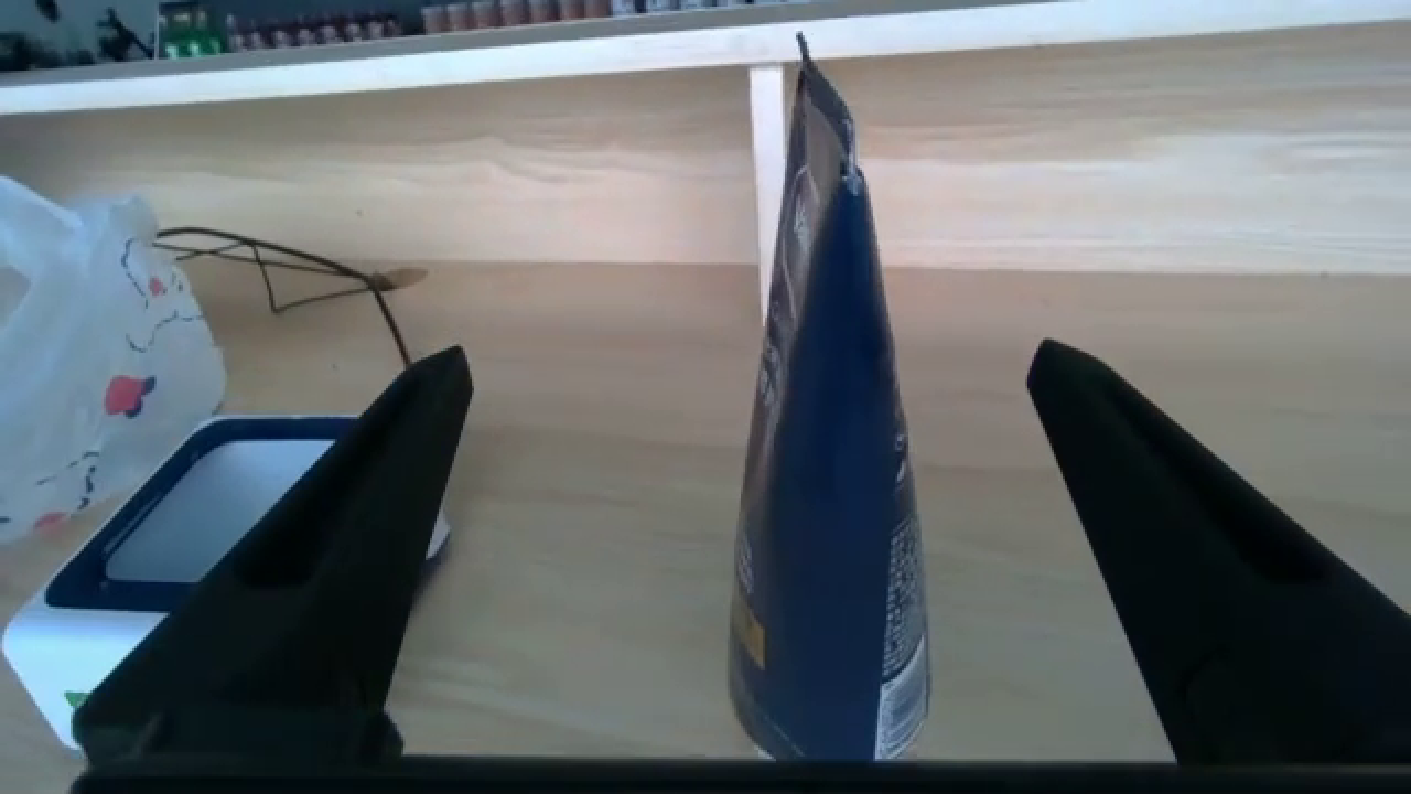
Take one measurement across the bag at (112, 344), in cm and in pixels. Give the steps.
Physical size ≈ 16.7 cm
Endpoints: (112, 204), (112, 495)
Size in the image = 495 − 204 = 291 px
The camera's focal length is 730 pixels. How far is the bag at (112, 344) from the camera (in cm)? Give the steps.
Depth = focal length × physical size / size in the image = 730 × 16.7 / 291 = 41.9 cm
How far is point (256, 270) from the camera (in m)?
0.68
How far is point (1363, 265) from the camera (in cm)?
42.7
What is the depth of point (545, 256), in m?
0.61
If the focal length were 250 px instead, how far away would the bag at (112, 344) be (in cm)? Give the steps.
Depth = focal length × physical size / size in the image = 250 × 16.7 / 291 = 14.3 cm
